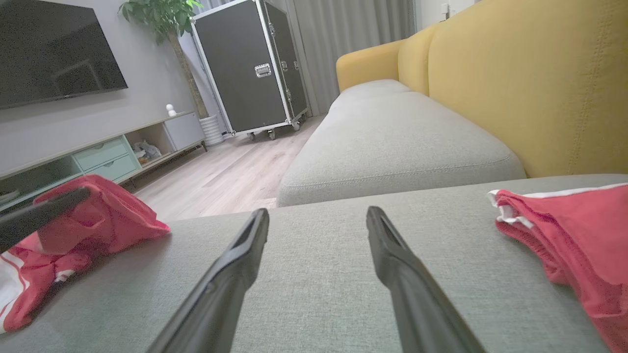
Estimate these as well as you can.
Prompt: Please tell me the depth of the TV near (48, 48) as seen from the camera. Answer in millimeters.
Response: 1683 millimetres.

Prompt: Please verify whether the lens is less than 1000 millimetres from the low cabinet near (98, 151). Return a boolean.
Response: False

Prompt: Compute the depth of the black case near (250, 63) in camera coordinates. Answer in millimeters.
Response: 2343 millimetres.

